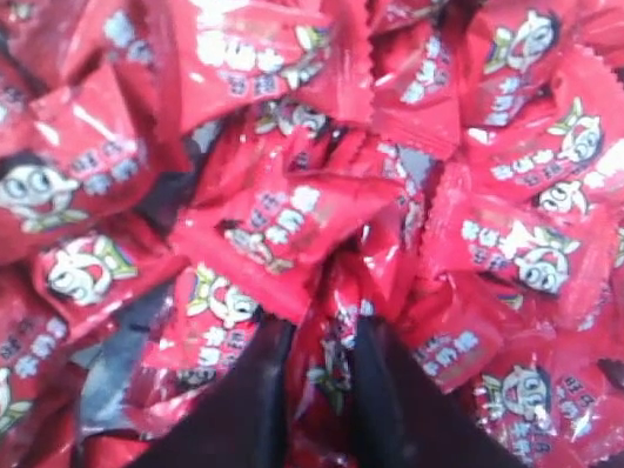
Prompt: please estimate depth for the surface at (591, 413)
Response: Approximately 5.9 inches

Prompt: please estimate depth for the surface at (327, 341)
Response: Approximately 4.3 inches

Prompt: please estimate depth for the surface at (140, 82)
Response: Approximately 3.8 inches

Prompt: please estimate depth for the surface at (482, 220)
Response: Approximately 5.2 inches

